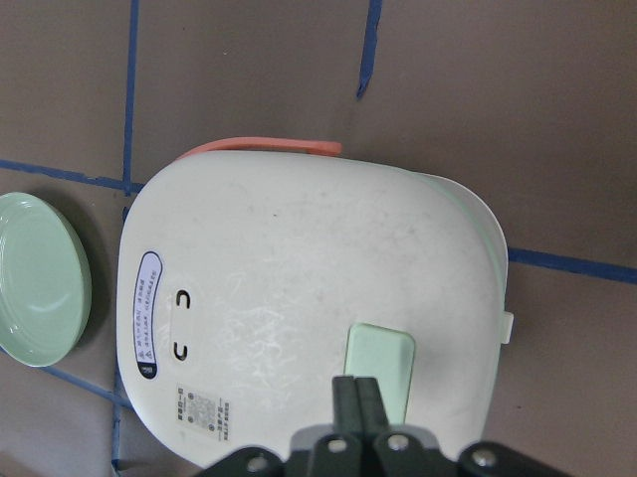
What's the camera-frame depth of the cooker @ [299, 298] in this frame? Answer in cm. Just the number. 19
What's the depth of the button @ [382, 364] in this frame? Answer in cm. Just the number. 18
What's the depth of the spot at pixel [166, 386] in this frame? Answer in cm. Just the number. 22
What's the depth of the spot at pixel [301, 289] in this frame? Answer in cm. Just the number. 19
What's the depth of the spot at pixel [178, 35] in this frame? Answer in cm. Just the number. 43
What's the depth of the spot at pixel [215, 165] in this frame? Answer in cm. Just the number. 21
